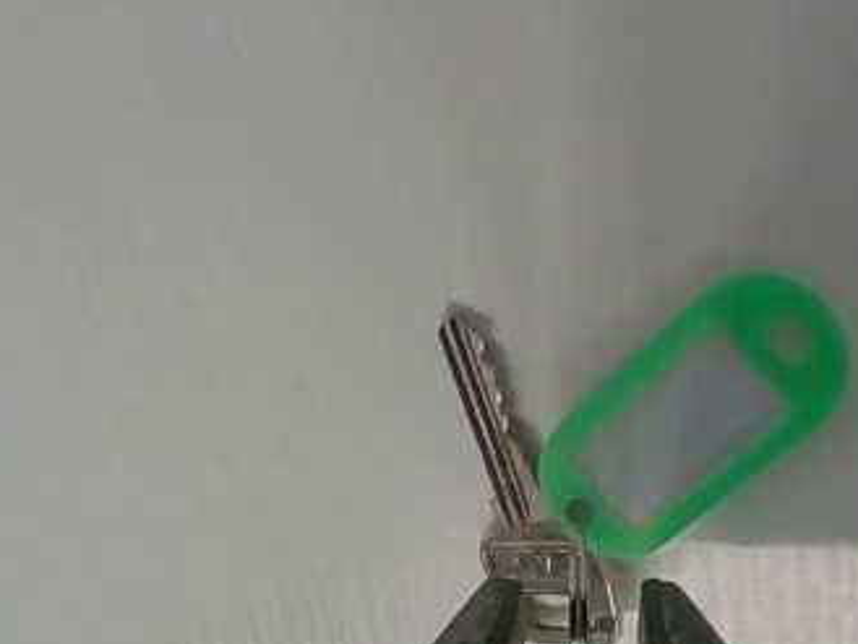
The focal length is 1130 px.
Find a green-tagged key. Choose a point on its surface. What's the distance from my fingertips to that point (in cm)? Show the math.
Where the fingertips would meet: at (577, 604), depth ≈ 14.9 cm
Green-tagged key: at (723, 389), depth ≈ 14.5 cm
Ahead = object depth - fingertip depth = 14.5 - 14.9 = -0.4 cm
Right of the fingertips ≈ 1.9 cm
Down from the fingertips ≈ -2.8 cm
Straight-line distance = sqrt(ahead^2 + right^2 + down^2) = sqrt((-0.4)^2 + 1.9^2 + (-2.8)^2) = 3.4 cm
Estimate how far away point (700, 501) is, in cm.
15.3
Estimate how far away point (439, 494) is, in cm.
17.8
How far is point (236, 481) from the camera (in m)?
0.198
